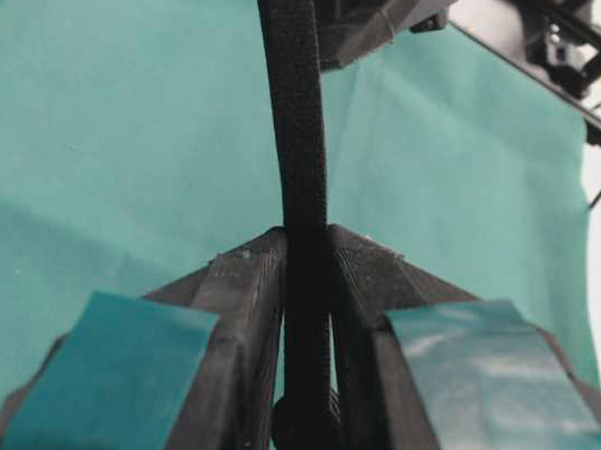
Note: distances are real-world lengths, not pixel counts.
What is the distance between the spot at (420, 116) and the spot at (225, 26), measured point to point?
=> 19.1 cm
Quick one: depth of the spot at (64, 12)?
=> 47.3 cm
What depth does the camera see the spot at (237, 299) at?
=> 10.0 cm
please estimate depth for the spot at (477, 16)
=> 81.7 cm
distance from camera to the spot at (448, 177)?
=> 60.1 cm
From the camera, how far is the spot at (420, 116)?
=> 62.2 cm
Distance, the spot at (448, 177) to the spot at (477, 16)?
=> 30.6 cm
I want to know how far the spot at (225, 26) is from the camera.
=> 54.4 cm
